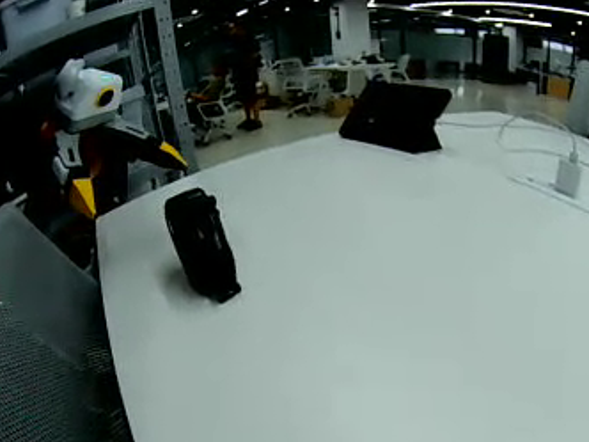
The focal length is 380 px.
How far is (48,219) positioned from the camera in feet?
3.29

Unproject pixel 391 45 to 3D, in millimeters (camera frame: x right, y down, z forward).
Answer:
(1332, -2825, 5304)

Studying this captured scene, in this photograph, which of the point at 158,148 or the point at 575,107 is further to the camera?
the point at 575,107

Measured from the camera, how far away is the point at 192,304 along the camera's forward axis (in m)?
0.33

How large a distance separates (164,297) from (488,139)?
2.239 feet

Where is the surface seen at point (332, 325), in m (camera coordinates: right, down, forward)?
(0.029, 0.079, 0.276)

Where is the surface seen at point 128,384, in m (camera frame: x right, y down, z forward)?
(-0.135, 0.117, 0.255)

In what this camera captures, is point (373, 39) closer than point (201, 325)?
No

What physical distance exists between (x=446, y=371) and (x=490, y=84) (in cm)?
563.4

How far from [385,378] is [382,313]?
6.6 cm

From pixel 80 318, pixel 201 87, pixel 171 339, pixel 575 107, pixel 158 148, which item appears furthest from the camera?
pixel 201 87

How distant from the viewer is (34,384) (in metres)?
0.20

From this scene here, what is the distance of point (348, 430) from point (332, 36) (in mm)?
5921

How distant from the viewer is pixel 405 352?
241 mm

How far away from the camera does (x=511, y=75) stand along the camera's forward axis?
15.945ft

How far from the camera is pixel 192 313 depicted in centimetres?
32.0

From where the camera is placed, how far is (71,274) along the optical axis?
39.3 cm

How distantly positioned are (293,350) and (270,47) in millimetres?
6003

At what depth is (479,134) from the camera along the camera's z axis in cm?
74.9

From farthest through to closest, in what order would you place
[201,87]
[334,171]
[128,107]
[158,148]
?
[201,87], [128,107], [334,171], [158,148]

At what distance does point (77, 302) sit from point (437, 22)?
6199mm

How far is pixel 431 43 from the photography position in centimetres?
519.6

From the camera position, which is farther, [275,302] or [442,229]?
[442,229]
